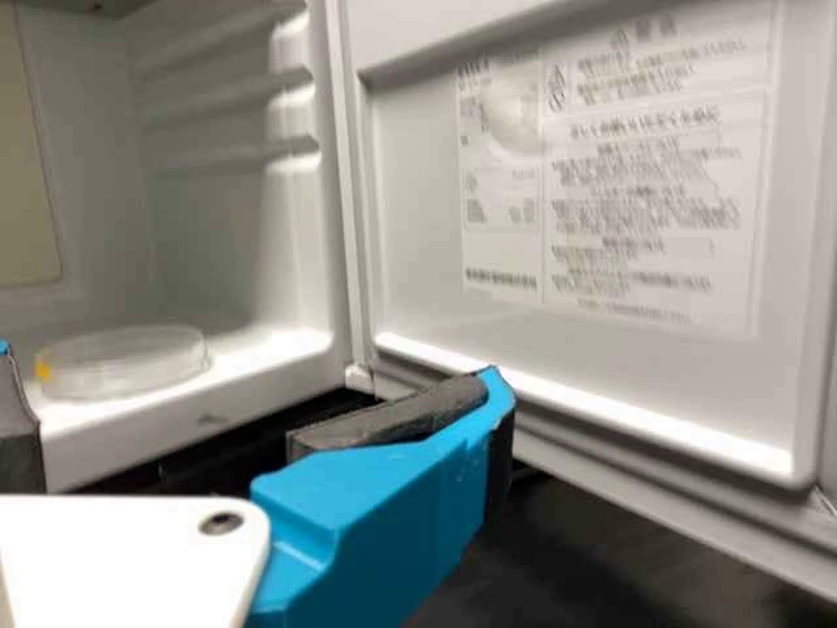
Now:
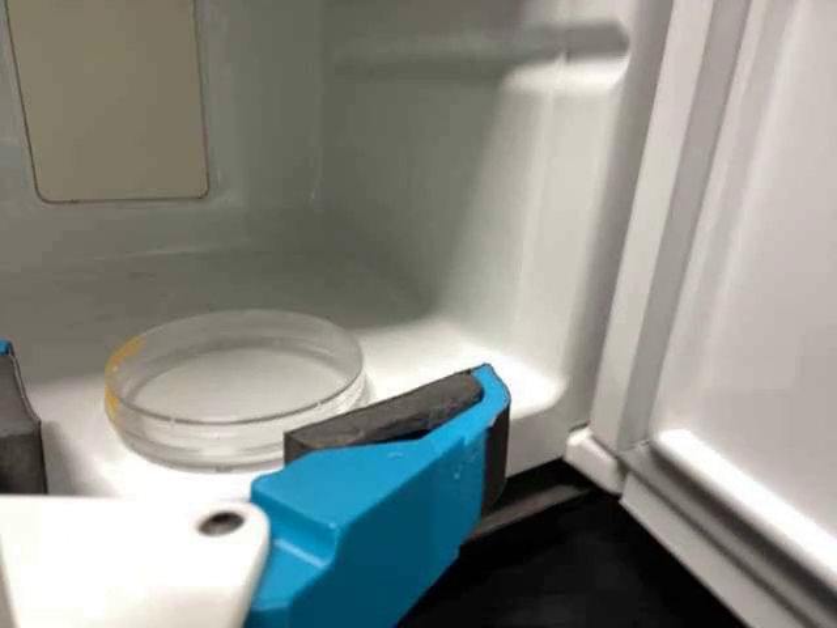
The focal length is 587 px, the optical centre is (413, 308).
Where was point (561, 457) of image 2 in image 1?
[343, 385]
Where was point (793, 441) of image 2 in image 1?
[420, 316]
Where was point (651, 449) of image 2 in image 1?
[377, 351]
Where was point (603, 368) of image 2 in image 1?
[350, 320]
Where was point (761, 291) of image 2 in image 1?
[395, 251]
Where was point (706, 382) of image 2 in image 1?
[389, 305]
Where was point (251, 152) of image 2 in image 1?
[94, 241]
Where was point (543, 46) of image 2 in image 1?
[280, 149]
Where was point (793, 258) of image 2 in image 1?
[400, 232]
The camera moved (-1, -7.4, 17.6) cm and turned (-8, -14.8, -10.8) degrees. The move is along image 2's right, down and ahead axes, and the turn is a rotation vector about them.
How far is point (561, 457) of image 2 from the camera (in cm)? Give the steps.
Match in image 1: (343, 385)
Lens distortion: small
Corrected for the turn = (343, 385) rotated by (8, 14.8, 10.8) degrees = (489, 303)
Parallax in y = 303 - 457 = -154 px
Pixels from centre = 303 - 308 = -5 px
Depth = (focal length * move down - pixels from centre * move ahead) / parallax = (587 * (-7.4) - (-5) * 17.6) / (-154) = (-4343.8 - (-88)) / (-154) = -4255.8 / (-154) = 27.6 cm
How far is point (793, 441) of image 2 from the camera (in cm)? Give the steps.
Match in image 1: (420, 316)
Lens distortion: small
Corrected for the turn = (420, 316) rotated by (8, 14.8, 10.8) degrees = (582, 248)
Parallax in x = 582 - 793 = -211 px
Pixels from centre = 582 - 413 = 169 px
Depth = (focal length * move right - pixels from centre * move ahead) / parallax = (587 * (-1) - 169 * 17.6) / (-211) = (-587 - 2974.4) / (-211) = -3561.4 / (-211) = 16.9 cm
